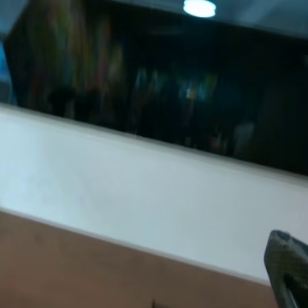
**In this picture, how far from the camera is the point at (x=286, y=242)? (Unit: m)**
0.087 meters

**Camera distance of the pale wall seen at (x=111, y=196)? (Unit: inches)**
38.1 inches

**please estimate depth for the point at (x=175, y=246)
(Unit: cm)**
98.8 centimeters

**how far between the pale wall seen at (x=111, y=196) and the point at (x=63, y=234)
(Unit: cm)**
21.4 centimeters

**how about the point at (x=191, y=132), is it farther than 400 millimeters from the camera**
yes

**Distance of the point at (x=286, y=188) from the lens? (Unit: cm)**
93.6 centimeters

